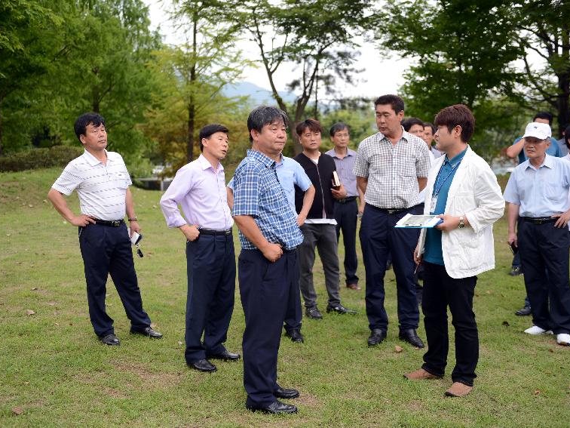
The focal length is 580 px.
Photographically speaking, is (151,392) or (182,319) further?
(182,319)

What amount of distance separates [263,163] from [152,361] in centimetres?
241

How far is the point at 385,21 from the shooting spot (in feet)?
83.2

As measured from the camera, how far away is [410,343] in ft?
20.0

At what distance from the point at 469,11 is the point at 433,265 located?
13267 mm

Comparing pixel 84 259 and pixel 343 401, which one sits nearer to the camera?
pixel 343 401

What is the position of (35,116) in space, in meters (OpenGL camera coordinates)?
(-10.54, 4.12, -24.60)

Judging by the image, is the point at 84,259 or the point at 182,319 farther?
the point at 182,319

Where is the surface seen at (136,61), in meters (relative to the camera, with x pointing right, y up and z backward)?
(-9.04, 9.24, -35.35)

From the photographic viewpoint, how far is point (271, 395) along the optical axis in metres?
4.35

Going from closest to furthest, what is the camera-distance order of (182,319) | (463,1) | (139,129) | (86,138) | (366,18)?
1. (86,138)
2. (182,319)
3. (463,1)
4. (366,18)
5. (139,129)

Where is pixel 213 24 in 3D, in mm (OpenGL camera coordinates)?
(-3451, 9162, -28233)

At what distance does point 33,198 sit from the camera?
17.0m

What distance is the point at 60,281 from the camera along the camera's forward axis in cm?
854

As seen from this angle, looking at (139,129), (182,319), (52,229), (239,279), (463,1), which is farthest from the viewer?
(139,129)

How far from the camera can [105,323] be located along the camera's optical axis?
591 centimetres

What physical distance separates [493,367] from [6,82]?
1989cm

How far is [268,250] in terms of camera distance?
4062 mm

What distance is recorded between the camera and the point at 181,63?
28.1 meters

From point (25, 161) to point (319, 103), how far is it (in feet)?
71.2

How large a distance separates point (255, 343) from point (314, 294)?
2952 millimetres

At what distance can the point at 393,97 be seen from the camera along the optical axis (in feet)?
19.4

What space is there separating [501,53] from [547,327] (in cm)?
1142
